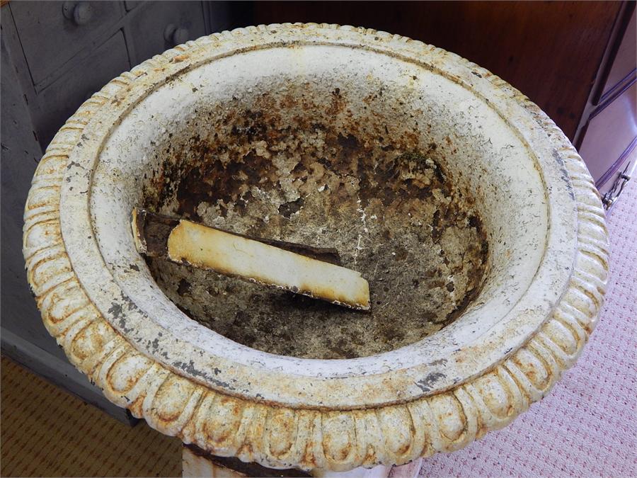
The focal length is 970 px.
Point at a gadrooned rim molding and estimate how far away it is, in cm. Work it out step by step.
Location: (291, 423)
Edges: (36, 300), (575, 355)
Size in pixels = √((575 − 36)² + (355 − 300)²) = 542 px
Actual size ≈ 50.1 cm
Distance = focal length × actual size ÷ size in pixels = 970 × 50.1 ÷ 542 = 89.7 cm
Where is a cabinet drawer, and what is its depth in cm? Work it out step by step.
Location: (79, 86)
Edges: (37, 128), (124, 42)
Size in pixels = √((124 − 37)² + (128 − 42)²) = 122 px
Actual size ≈ 15.3 cm
Distance = focal length × actual size ÷ size in pixels = 970 × 15.3 ÷ 122 = 121.6 cm
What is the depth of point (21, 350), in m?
1.64
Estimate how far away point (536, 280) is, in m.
0.95
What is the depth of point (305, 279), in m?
1.05
